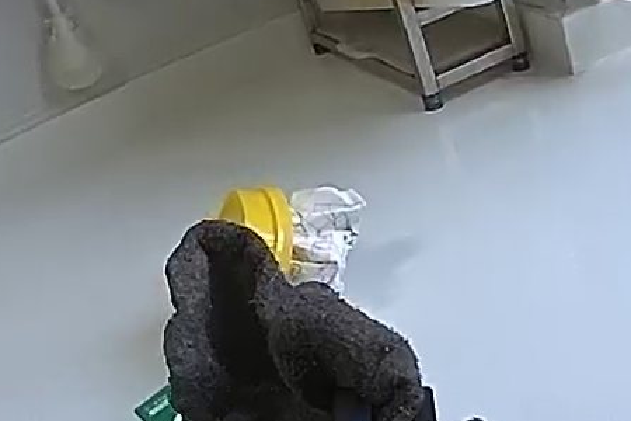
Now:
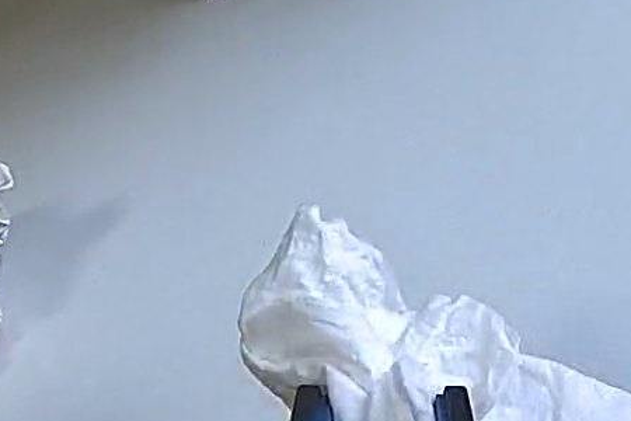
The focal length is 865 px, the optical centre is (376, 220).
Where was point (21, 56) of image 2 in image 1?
[237, 145]
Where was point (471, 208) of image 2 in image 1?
out of view
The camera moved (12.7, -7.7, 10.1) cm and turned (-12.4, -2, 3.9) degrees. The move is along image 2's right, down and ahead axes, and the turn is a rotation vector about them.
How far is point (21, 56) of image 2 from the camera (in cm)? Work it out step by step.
In image 1: (237, 145)
Lens distortion: too large to triangulate
Depth by eye: about 47.9 cm
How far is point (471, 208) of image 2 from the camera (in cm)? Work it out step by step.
In image 1: out of view, so can't triangulate
Depth by eye: about 24.3 cm
